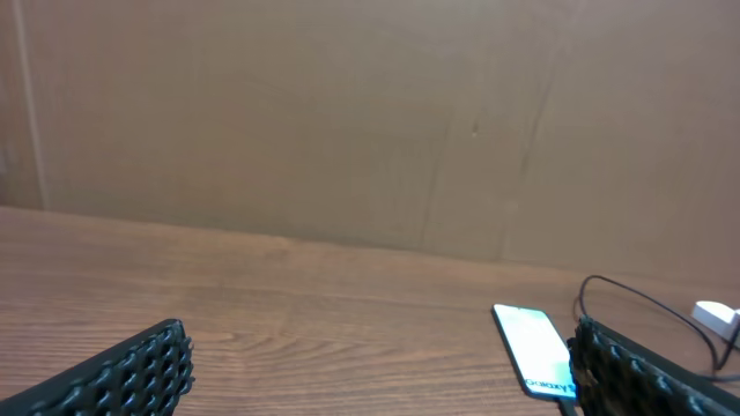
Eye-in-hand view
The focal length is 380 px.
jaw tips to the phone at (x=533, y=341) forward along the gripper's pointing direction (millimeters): 268
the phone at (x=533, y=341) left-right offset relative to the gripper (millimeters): right: 198
